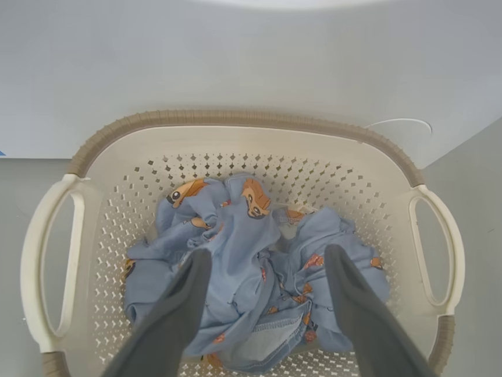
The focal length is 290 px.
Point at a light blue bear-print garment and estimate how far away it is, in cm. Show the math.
Position in the image: (267, 313)
Endpoints: (221, 361), (284, 210)
Size in the image = sqrt((284 - 221)^2 + (361 - 210)^2) = 164 px
Real size ≈ 16.9 cm
Depth = focal length * real size / size in the image = 290 * 16.9 / 164 = 29.9 cm
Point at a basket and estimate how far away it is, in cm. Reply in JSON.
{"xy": [321, 162], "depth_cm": 29.1}
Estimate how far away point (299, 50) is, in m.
0.191
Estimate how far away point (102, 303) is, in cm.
22.1
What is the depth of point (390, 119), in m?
0.282
